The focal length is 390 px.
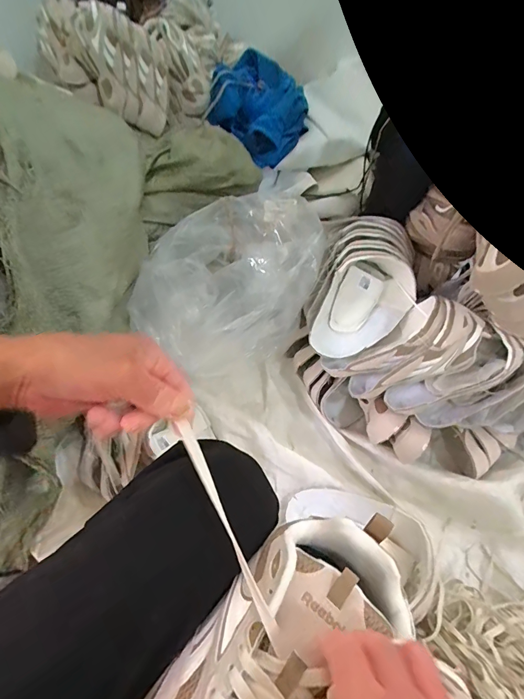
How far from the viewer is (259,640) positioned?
0.784 ft

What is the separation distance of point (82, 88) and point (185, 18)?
17.64 inches

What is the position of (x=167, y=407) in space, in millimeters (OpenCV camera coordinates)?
(-63, 39, 256)

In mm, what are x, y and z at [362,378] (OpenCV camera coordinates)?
(183, 53, 701)

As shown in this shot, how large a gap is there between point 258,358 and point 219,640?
0.517 metres

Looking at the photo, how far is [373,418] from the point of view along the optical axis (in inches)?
26.45

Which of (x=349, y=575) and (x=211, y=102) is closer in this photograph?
(x=349, y=575)

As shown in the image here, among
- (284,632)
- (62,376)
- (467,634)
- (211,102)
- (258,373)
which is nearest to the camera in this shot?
(62,376)

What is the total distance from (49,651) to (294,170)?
1274mm

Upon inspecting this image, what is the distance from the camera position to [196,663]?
0.254 metres

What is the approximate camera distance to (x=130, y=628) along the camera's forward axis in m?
0.257

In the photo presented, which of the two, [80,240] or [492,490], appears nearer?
[80,240]

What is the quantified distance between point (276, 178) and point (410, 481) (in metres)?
1.017

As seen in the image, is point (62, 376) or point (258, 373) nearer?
point (62, 376)

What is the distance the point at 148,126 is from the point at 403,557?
3.836ft

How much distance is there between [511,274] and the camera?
0.531 m

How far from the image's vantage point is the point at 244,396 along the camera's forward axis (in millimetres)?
793

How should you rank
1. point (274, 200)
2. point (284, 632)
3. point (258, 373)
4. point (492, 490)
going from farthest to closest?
point (274, 200) > point (258, 373) > point (492, 490) > point (284, 632)

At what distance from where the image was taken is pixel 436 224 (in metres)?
0.708

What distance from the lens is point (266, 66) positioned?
1202 millimetres

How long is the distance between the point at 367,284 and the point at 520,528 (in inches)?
18.77

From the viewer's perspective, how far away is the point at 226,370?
74.3cm

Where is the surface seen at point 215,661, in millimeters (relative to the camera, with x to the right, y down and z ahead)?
(-29, 196, 243)
